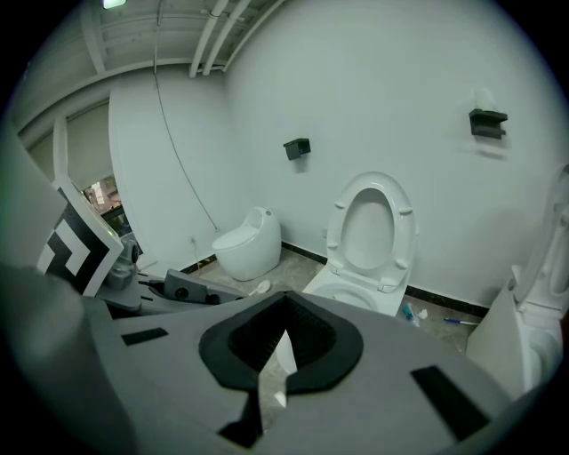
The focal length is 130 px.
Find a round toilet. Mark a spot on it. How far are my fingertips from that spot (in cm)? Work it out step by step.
Where the fingertips would meet: pixel (279, 288), depth ~ 10.7 cm
Round toilet: pixel (249, 245), depth ~ 110.6 cm
Forward = object depth - fingertip depth = 110.6 - 10.7 = 99.9 cm
Right of the fingertips ~ -31.5 cm
Down from the fingertips ~ 11.5 cm
Distance = sqrt(forward**2 + right**2 + down**2) = sqrt(99.9**2 + (-31.5)**2 + 11.5**2) = 105.4 cm
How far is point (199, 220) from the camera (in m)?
1.532
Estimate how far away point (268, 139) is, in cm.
117.3
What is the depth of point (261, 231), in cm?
114.9
